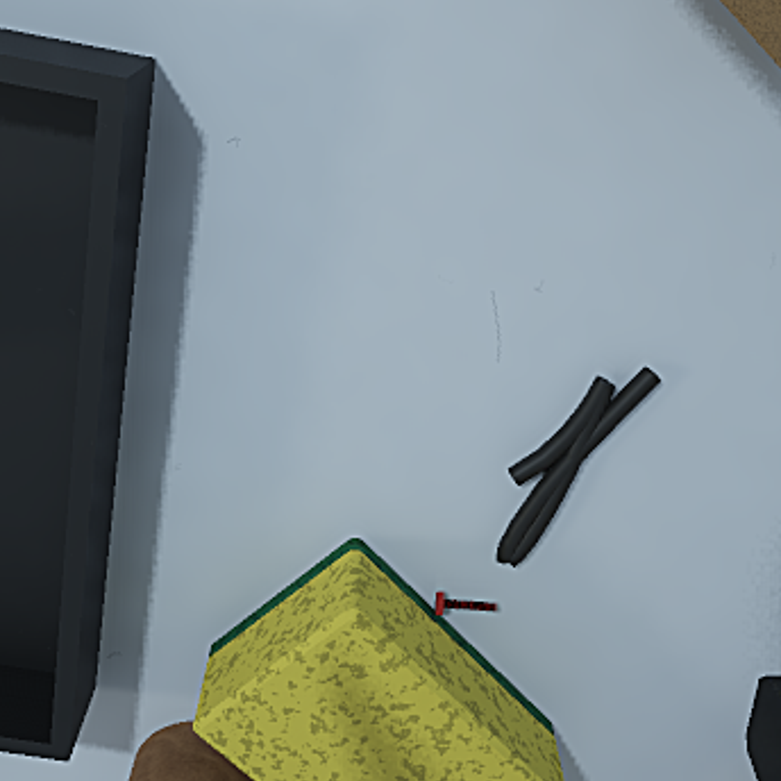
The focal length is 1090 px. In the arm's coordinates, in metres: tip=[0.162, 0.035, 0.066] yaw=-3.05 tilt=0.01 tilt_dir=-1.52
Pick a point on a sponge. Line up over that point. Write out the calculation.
Sponge: at (382, 727)
Spot straight below the gripper: (367, 301)
Gap right in the picture ~ 0.008 m
Gap up in the picture ~ -0.112 m
Picture right, in the arm's axes = (cos(yaw), sin(yaw)) = (cos(-3.05), sin(-3.05)) = (-0.996, -0.091)
Picture up, in the arm's axes = (-sin(yaw), cos(yaw)) = (0.091, -0.996)
Move = gap right * picture right + gap up * picture up = 0.008 * (-0.996, -0.091) + (-0.112) * (0.091, -0.996) = (-0.018, 0.111) m
Goal = tip + move = (0.162, 0.035) + (-0.018, 0.111) = (0.144, 0.146) m
Length of the move = sqrt((-0.018)**2 + 0.111**2) = 0.112 m
Lined up already (within 0.02 m)? 0.112 >= 0.02, so no
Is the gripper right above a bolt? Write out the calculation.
Bolt: at (462, 605)
Spot straight below the gripper: (367, 301)
Gap right in the picture ~ 0.032 m
Gap up in the picture ~ -0.094 m
Picture right, in the arm's axes = (cos(yaw), sin(yaw)) = (cos(-3.05), sin(-3.05)) = (-0.996, -0.091)
Picture up, in the arm's axes = (-sin(yaw), cos(yaw)) = (0.091, -0.996)
Move = gap right * picture right + gap up * picture up = 0.032 * (-0.996, -0.091) + (-0.094) * (0.091, -0.996) = (-0.040, 0.091) m
Goal = tip + move = (0.162, 0.035) + (-0.040, 0.091) = (0.122, 0.126) m
Length of the move = sqrt((-0.040)**2 + 0.091**2) = 0.099 m
Lined up (within 0.02 m)? 0.099 >= 0.02, so no
